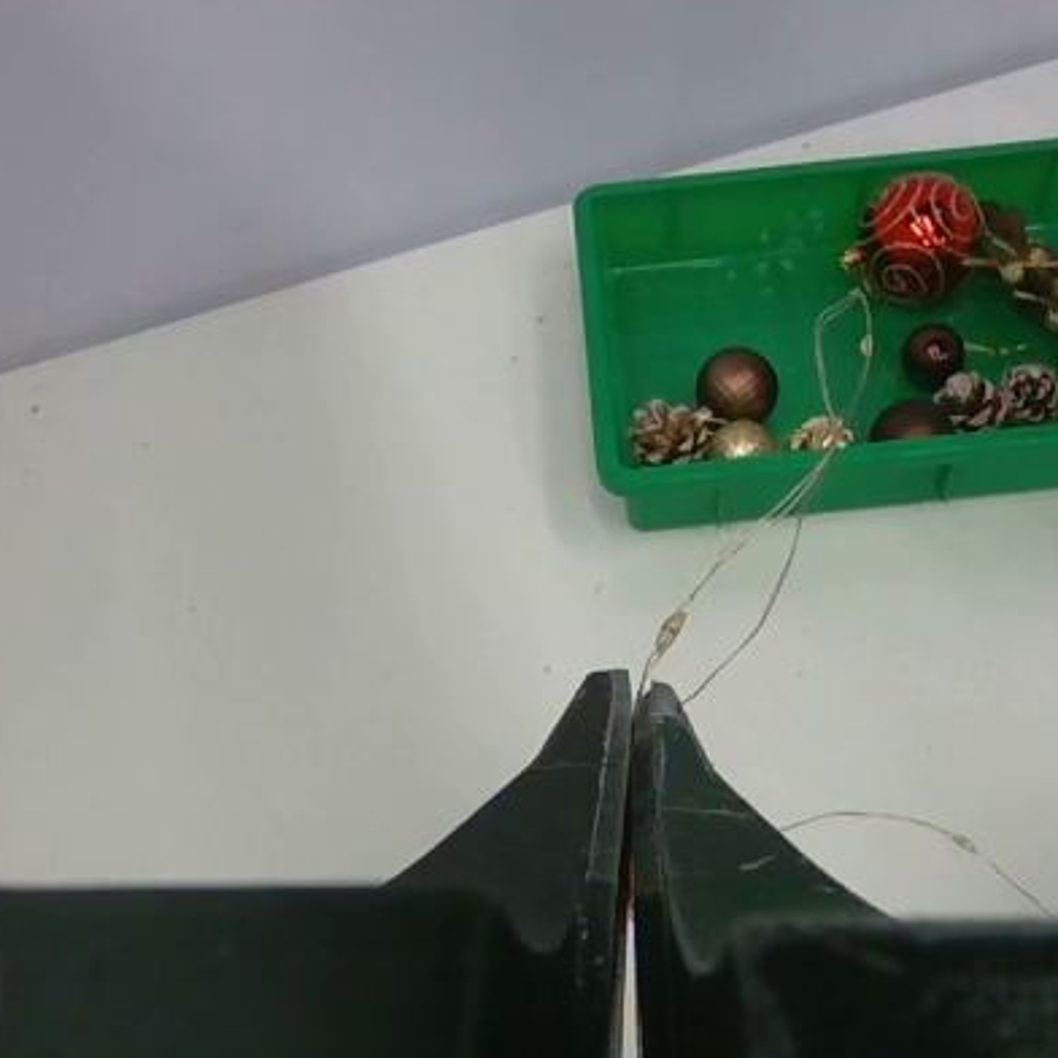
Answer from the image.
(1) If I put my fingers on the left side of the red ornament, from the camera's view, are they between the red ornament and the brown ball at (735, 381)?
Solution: yes
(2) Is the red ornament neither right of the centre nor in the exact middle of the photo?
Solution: no
